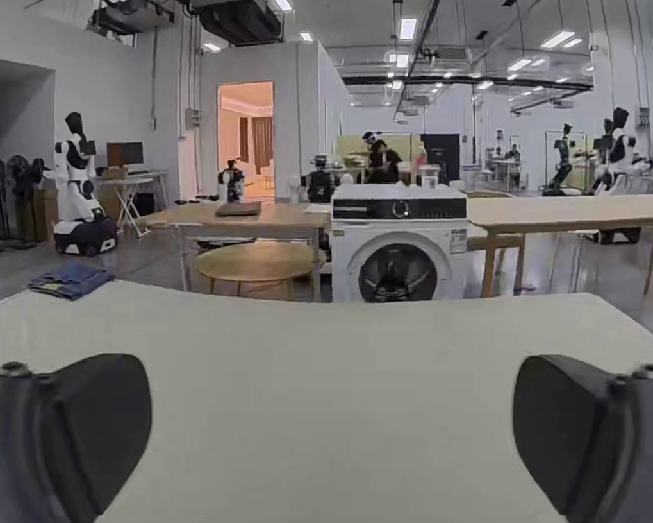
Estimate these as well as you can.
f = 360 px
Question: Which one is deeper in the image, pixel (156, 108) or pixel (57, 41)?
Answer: Pixel (156, 108)

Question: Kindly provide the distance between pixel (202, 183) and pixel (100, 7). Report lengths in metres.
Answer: 3.76 m

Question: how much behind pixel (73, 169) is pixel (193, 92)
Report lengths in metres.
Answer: 2.69 m

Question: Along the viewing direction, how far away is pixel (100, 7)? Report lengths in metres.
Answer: 4.16 m

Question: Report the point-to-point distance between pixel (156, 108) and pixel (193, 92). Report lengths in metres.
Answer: 0.79 m

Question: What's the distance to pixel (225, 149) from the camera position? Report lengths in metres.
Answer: 6.68 m

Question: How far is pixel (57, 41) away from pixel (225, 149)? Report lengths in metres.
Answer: 3.75 m

